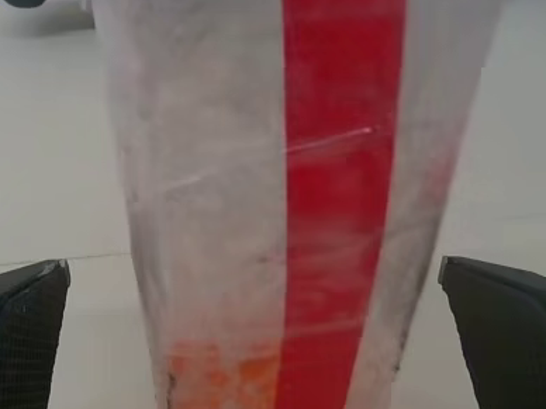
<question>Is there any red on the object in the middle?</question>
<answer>Yes, a wide red stripe.</answer>
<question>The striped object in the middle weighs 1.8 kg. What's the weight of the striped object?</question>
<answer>1.8 kg</answer>
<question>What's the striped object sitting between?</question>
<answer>The two dark gripper fingers.</answer>
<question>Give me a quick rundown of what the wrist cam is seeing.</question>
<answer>A whitish, plastic-looking object with a broad red vertical stripe and an orange patch near its bottom fills the middle of the view. Dark gripper fingers show at the left and right edges. The background is a plain pale surface with a thin line across it.</answer>
<question>Along the viewing direction, how far away is the point @ (296, 211)?</question>
<answer>~76 mm</answer>
<question>Where along the depth axis is the spot at pixel (396, 124), counting from the camera?</question>
<answer>~72 mm</answer>
<question>Check whether the distance from the camera to the spot at pixel (317, 117) exceeds 30 mm. (Y/N)</question>
<answer>Y</answer>
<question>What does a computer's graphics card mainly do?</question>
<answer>Renders images for the display.</answer>
